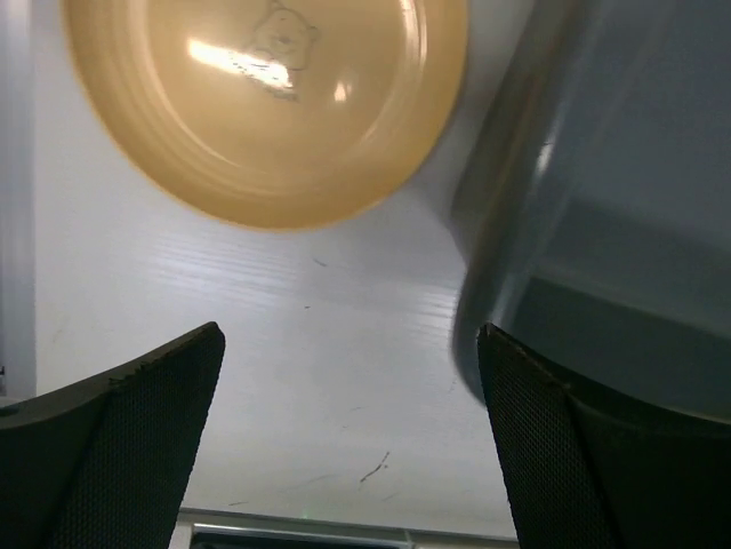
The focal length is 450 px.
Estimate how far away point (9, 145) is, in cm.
25.5
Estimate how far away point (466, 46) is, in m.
0.25
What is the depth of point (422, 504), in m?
0.41
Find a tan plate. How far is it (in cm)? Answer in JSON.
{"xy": [280, 114], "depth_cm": 25.6}
